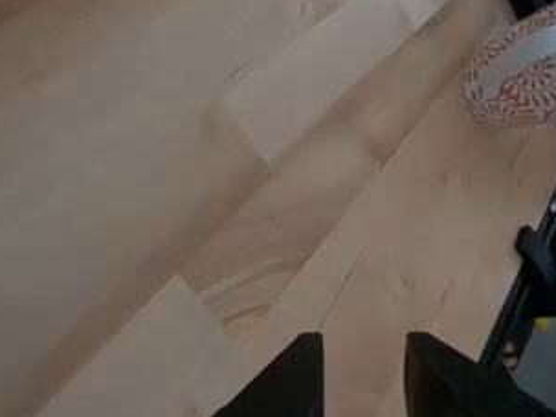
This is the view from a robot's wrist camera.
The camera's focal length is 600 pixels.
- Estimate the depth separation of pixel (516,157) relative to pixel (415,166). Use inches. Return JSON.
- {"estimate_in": 3.8}
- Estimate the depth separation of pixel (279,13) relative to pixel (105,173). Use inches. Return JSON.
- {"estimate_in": 3.6}
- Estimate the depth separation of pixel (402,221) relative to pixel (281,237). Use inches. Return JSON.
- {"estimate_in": 2.7}
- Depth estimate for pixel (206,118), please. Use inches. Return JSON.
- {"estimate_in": 11.7}
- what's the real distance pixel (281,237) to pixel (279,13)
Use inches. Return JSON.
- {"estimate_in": 5.1}
